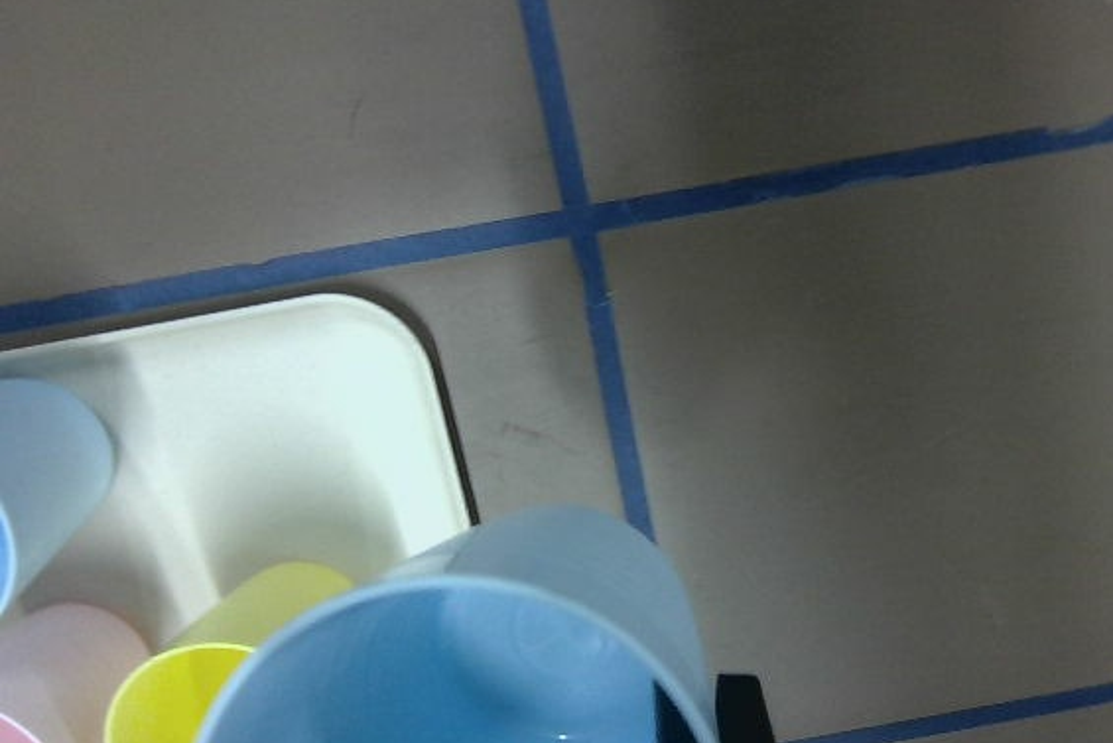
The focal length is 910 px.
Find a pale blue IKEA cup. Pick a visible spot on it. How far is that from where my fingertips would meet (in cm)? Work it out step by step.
Where the fingertips would meet: at (706, 731), depth ≈ 16.0 cm
Pale blue IKEA cup: at (430, 700), depth ≈ 20.7 cm
Ahead = object depth - fingertip depth = 20.7 - 16.0 = 4.7 cm
Right of the fingertips ≈ -5.9 cm
Down from the fingertips ≈ 1.0 cm
Straight-line distance = sqrt(ahead^2 + right^2 + down^2) = sqrt(4.7^2 + (-5.9)^2 + 1.0^2) = 7.6 cm
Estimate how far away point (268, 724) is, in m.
0.156
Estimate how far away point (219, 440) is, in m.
0.344
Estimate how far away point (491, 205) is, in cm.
33.0
